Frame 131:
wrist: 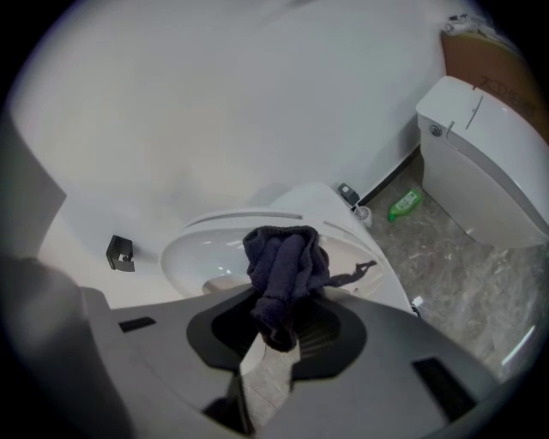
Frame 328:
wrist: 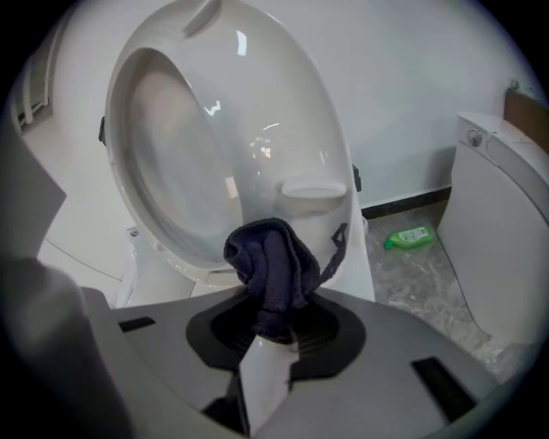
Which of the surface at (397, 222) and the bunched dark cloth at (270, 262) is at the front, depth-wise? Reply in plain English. Between the surface at (397, 222) and the bunched dark cloth at (270, 262), the one more in the foreground is the bunched dark cloth at (270, 262).
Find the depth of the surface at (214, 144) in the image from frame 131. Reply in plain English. The z-distance from the camera to the surface at (214, 144) in the image from frame 131 is 0.304 m.
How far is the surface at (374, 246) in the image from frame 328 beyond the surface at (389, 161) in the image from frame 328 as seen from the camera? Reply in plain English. The surface at (374, 246) in the image from frame 328 is farther from the camera than the surface at (389, 161) in the image from frame 328 by 0.132 m.
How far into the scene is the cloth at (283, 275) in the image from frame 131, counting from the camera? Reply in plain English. The depth of the cloth at (283, 275) in the image from frame 131 is 0.093 m.
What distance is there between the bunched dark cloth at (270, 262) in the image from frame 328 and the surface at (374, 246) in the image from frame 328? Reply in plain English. Taking depth into account, the bunched dark cloth at (270, 262) in the image from frame 328 and the surface at (374, 246) in the image from frame 328 are 0.620 m apart.
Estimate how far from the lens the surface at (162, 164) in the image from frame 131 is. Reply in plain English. Seen from the camera, the surface at (162, 164) in the image from frame 131 lies at a depth of 0.287 m.
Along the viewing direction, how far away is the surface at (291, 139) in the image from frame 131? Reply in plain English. The camera is separated from the surface at (291, 139) in the image from frame 131 by 0.357 m.
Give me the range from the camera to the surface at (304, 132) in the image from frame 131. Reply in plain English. The camera is separated from the surface at (304, 132) in the image from frame 131 by 0.347 m.
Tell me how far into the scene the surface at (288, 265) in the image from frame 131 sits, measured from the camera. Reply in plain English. The surface at (288, 265) in the image from frame 131 has a depth from the camera of 0.096 m.
